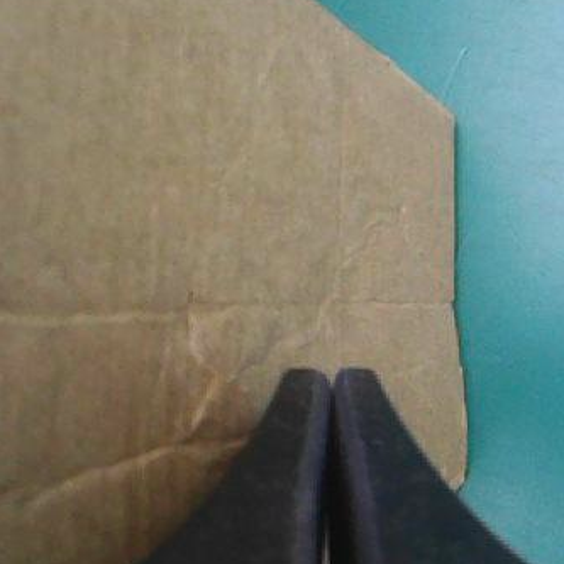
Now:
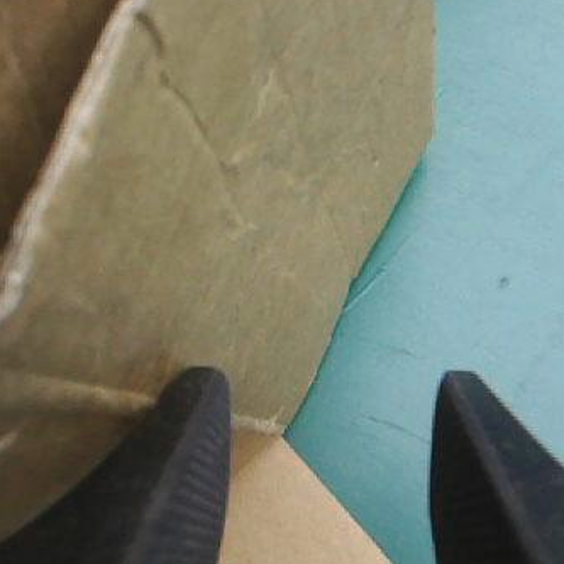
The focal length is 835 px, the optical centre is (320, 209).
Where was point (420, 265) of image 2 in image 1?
[485, 257]
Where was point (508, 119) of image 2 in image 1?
[545, 63]
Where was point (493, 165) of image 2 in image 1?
[539, 122]
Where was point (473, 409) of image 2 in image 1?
on the gripper
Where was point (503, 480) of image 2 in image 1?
on the gripper
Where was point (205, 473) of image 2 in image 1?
on the gripper
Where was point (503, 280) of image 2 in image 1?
out of view
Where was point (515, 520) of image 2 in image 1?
on the gripper
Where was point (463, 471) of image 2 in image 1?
on the gripper
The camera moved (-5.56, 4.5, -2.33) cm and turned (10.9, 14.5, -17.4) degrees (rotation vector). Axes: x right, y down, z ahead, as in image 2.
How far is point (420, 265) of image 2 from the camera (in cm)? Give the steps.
Match in image 1: (485, 257)
Lens distortion: small
Without the rotation = (485, 257) rotated by (-10.9, -14.5, 17.4) degrees = (229, 433)
Parallax in x = 229 - 420 = -191 px
Pixels from centre = 229 - 320 = -91 px
Depth = (focal length × move right - pixels from centre × move ahead) / parallax = (835 × (-5.56) - (-91) × (-2.33)) / (-191) = (-4642.6 - 212.03) / (-191) = -4854.63 / (-191) = 25.4 cm
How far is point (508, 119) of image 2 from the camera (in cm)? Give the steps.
Match in image 1: (545, 63)
Lens distortion: small
Without the rotation = (545, 63) rotated by (-10.9, -14.5, 17.4) degrees = (338, 263)
Parallax in x = 338 - 508 = -170 px
Pixels from centre = 338 - 320 = 18 px
Depth = (focal length × move right - pixels from centre × move ahead) / parallax = (835 × (-5.56) - 18 × (-2.33)) / (-170) = (-4642.6 - (-41.94)) / (-170) = -4600.66 / (-170) = 27.1 cm
